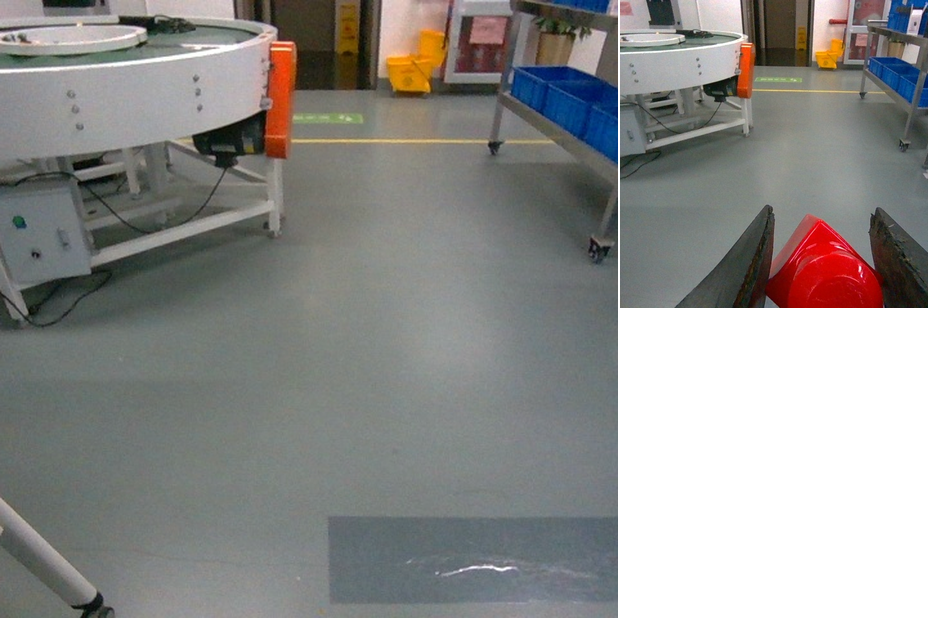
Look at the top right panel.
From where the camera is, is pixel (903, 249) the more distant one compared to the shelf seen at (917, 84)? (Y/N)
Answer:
N
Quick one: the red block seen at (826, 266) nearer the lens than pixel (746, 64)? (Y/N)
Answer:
Y
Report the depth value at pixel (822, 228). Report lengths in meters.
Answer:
I'd estimate 0.09 meters.
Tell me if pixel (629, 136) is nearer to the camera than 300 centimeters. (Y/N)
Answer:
Y
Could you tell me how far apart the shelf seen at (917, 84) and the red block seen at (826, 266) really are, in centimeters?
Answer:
Somewhere around 223 centimeters.
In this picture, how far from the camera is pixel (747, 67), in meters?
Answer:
2.11 meters from the camera.
